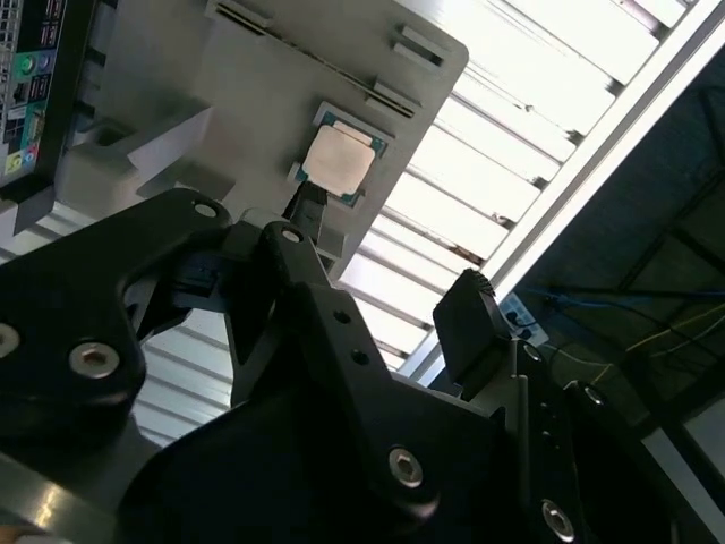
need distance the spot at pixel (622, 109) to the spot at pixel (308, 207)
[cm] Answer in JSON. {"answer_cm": 28.3}
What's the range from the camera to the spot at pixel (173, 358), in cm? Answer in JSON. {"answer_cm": 44.2}
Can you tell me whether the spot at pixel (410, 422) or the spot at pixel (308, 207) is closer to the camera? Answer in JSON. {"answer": "spot at pixel (410, 422)"}
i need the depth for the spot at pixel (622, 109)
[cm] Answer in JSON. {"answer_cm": 31.4}
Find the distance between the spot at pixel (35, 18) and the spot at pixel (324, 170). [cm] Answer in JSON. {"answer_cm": 19.1}
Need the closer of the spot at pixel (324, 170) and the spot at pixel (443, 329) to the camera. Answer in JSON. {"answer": "spot at pixel (443, 329)"}
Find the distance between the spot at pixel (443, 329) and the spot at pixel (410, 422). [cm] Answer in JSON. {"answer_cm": 7.9}
